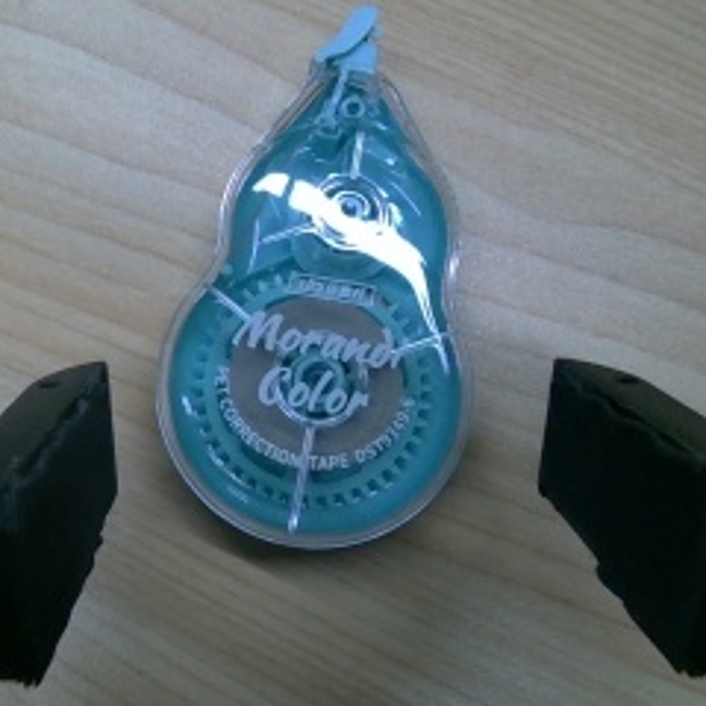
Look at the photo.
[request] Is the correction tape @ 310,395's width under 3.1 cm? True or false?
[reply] false
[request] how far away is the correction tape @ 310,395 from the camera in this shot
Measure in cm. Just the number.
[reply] 10.1
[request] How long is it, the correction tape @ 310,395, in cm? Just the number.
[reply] 8.4
